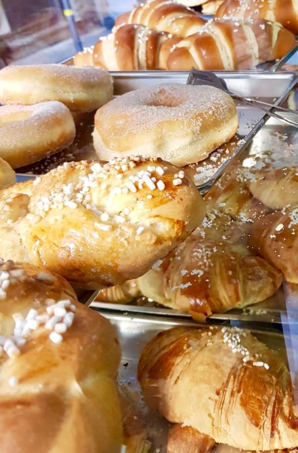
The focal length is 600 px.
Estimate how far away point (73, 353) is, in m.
0.381
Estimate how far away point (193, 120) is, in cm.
62.2
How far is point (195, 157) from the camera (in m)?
0.628
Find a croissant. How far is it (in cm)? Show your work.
Pixel: (212, 272)
Endpoints: (138, 286), (266, 261)
Size in pixels = √((266 - 138)² + (286 - 261)²) = 130 px
Real size ≈ 11.0 cm
Depth = focal length · real size / size in pixels = 600 · 11.0 / 130 = 50.8 cm
